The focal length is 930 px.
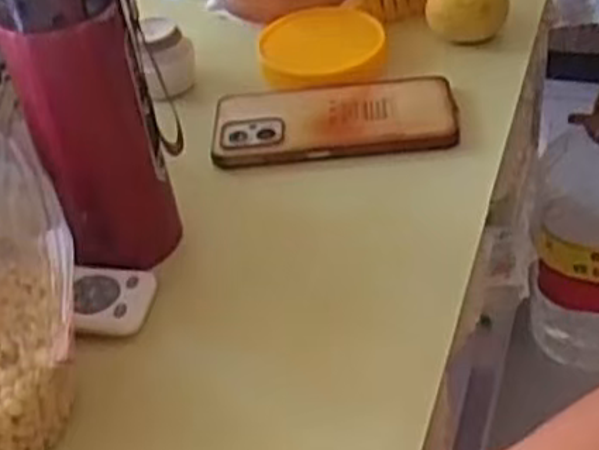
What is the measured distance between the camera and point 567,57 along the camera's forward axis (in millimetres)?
1404

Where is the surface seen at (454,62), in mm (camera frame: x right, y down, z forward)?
(112, -117, 661)

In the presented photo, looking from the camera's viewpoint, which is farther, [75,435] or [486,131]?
[486,131]

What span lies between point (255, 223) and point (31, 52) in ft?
0.590

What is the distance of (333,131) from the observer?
0.605 m

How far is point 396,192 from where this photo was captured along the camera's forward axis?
576mm

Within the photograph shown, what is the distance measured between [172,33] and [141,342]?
256 millimetres

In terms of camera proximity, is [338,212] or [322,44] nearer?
[338,212]

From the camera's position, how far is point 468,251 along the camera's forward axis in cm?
54.4

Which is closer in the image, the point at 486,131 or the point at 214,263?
the point at 214,263

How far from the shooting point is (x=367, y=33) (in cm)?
68.1

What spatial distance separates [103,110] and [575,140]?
23.67 inches

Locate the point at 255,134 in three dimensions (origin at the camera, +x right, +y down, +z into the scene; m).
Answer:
(-0.029, -0.059, 0.609)

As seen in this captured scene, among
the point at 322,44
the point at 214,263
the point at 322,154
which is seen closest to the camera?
the point at 214,263

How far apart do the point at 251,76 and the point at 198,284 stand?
198 millimetres

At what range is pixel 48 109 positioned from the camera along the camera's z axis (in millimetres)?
484

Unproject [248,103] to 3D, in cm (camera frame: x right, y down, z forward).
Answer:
(-3.5, -8.4, 64.0)

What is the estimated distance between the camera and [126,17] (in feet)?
1.532

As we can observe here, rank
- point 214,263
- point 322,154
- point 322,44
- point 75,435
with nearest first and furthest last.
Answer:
1. point 75,435
2. point 214,263
3. point 322,154
4. point 322,44

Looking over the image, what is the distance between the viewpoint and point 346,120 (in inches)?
24.18

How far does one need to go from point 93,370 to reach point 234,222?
0.428ft

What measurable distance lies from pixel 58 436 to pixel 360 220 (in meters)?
0.215

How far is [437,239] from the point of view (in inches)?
21.74
